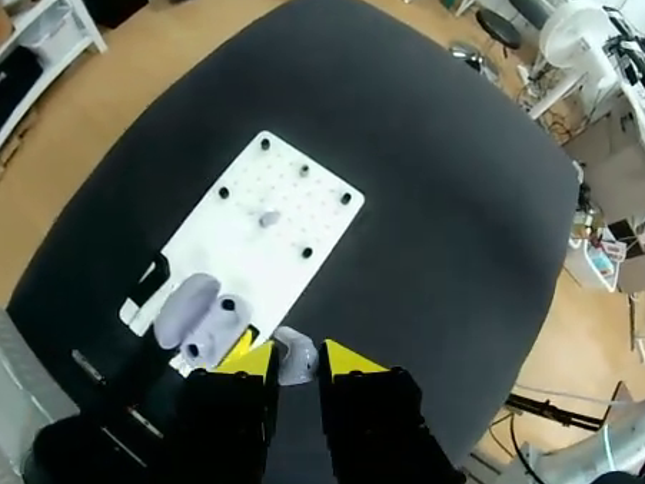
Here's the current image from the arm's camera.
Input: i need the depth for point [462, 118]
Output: 42.6 centimetres
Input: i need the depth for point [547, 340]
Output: 113.4 centimetres
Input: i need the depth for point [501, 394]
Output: 34.2 centimetres
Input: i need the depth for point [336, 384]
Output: 9.5 centimetres
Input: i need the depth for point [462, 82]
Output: 44.8 centimetres
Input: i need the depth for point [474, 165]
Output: 40.8 centimetres
